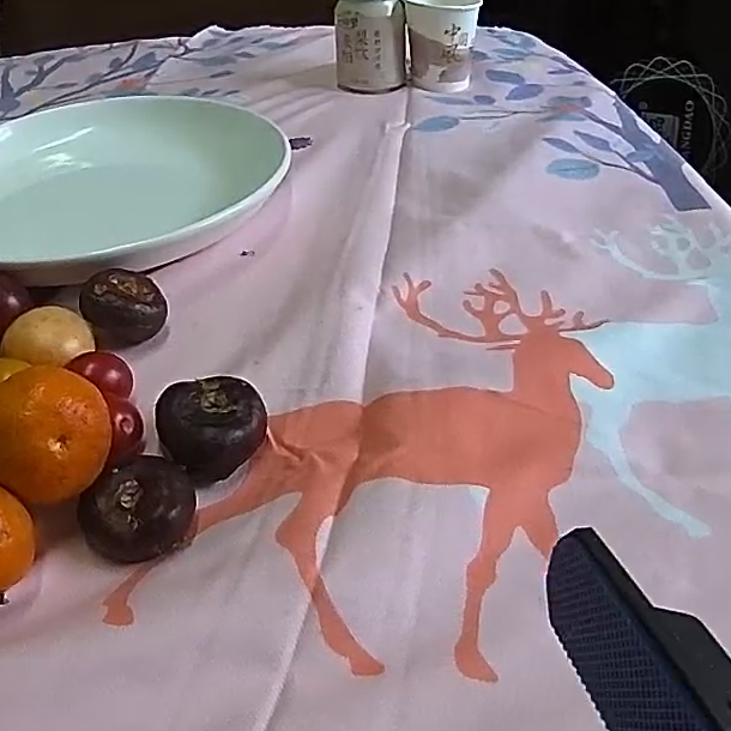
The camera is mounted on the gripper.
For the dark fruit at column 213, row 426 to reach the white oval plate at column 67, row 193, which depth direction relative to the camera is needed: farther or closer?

farther

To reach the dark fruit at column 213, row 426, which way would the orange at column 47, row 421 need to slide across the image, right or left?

right

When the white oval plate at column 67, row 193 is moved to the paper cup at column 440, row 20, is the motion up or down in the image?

up

